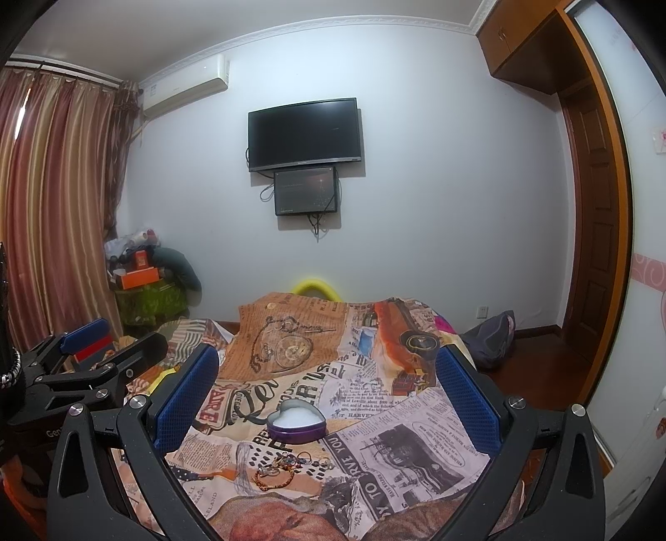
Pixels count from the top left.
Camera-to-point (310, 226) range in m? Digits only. 1.63
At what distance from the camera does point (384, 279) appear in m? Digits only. 1.65
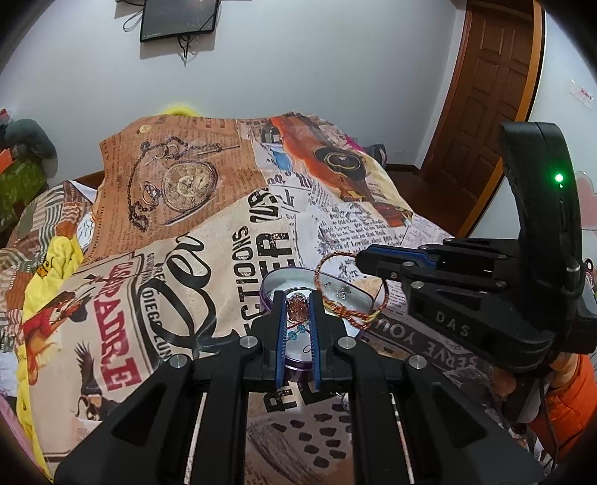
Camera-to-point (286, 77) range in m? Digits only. 1.11
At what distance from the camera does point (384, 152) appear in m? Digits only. 1.49
